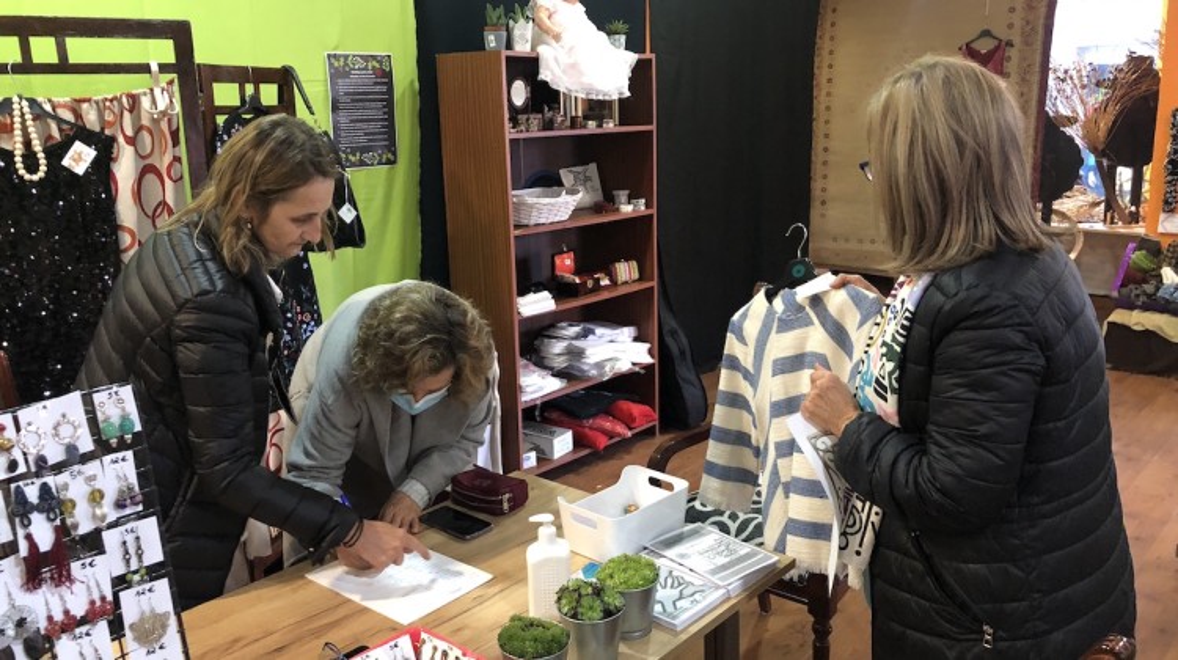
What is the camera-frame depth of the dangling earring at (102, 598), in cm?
114.5
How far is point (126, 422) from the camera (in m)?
1.162
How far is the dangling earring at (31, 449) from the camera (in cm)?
109.3
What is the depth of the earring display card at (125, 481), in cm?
116.3
